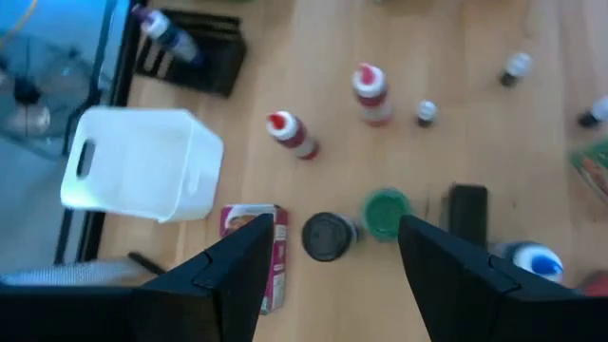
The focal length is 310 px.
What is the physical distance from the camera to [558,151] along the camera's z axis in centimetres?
32.6

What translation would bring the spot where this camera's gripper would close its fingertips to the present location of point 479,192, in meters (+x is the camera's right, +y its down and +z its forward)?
(0.140, -0.003, 0.157)

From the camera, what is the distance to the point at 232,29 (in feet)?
1.45

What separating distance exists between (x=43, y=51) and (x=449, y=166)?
178.5 centimetres

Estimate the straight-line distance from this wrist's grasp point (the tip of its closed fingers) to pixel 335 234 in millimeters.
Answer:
167

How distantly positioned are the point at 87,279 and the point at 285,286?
0.738ft

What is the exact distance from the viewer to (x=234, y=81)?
0.46 metres

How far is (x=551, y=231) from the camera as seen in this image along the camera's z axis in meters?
0.31

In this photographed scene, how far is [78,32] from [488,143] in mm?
2486

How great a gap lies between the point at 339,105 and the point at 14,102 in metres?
1.72

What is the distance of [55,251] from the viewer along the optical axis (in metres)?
1.63

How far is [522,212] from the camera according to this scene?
1.065 feet

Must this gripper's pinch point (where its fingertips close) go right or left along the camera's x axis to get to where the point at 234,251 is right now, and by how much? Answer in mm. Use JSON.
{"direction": "left", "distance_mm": 28}

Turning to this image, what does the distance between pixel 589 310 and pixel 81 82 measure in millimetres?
1918

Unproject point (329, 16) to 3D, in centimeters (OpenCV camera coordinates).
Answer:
(3.2, -22.7, 44.0)

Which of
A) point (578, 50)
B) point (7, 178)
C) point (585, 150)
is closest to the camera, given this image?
point (585, 150)

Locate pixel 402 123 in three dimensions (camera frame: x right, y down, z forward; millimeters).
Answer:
(118, -63, 380)

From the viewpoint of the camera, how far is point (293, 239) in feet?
1.28

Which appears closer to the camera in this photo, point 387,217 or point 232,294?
point 232,294

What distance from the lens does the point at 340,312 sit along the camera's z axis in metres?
0.36

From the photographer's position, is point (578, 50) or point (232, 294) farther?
point (578, 50)

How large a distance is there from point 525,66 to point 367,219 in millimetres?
238

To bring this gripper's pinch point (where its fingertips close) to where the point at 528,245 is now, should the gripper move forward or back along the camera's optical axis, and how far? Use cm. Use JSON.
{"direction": "forward", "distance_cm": 14.0}

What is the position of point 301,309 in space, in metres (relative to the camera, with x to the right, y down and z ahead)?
(-0.006, 0.163, 0.371)

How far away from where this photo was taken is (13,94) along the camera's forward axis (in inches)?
54.34

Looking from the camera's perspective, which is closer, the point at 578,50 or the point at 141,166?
the point at 578,50

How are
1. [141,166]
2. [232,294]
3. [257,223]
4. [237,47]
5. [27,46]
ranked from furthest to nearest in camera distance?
[27,46], [141,166], [237,47], [257,223], [232,294]
